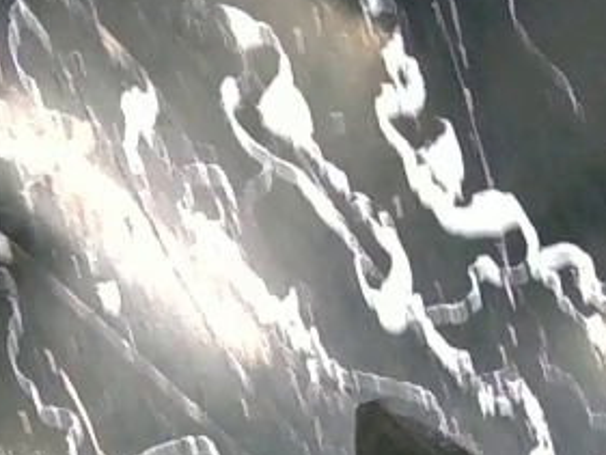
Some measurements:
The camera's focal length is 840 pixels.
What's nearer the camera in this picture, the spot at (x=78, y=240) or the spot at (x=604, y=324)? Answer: the spot at (x=78, y=240)
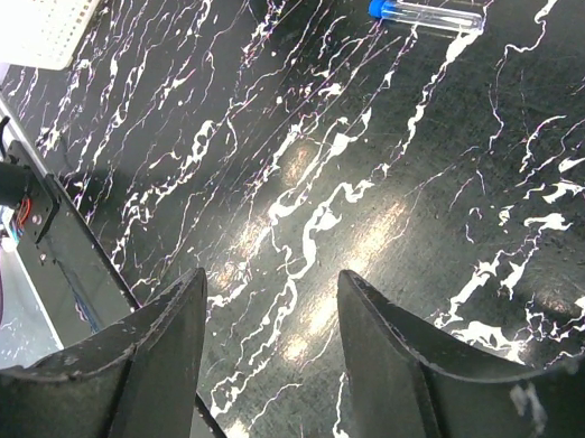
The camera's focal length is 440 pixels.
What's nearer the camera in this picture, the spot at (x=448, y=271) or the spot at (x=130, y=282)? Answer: the spot at (x=448, y=271)
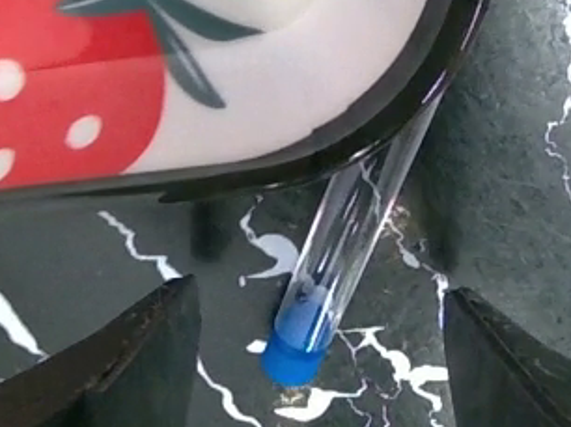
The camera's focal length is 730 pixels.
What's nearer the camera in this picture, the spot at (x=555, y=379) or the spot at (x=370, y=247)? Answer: the spot at (x=555, y=379)
